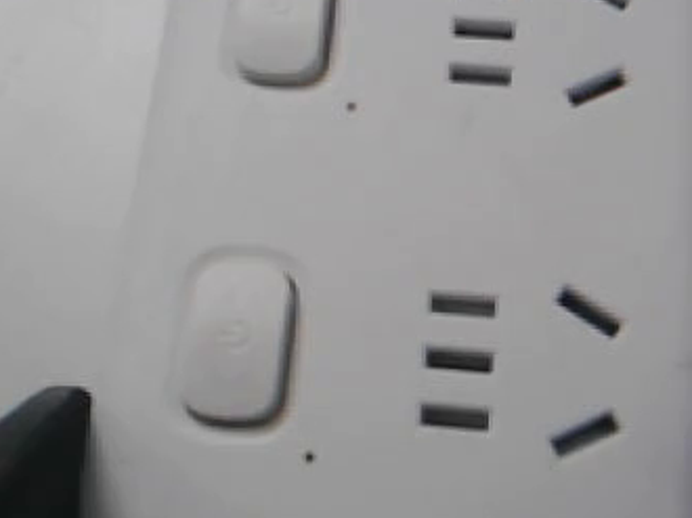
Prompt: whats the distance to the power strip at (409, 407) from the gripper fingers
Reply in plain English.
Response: The straight-line distance between the gripper tips and the power strip at (409, 407) is 22 millimeters.

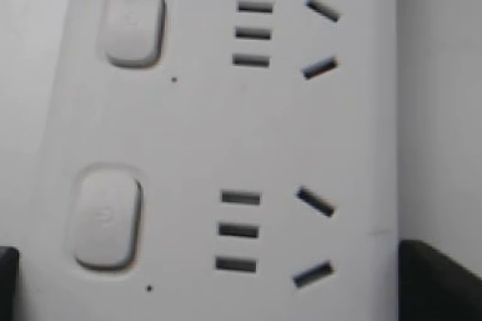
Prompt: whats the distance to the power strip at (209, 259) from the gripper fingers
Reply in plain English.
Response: The straight-line distance between the gripper tips and the power strip at (209, 259) is 22 millimeters.

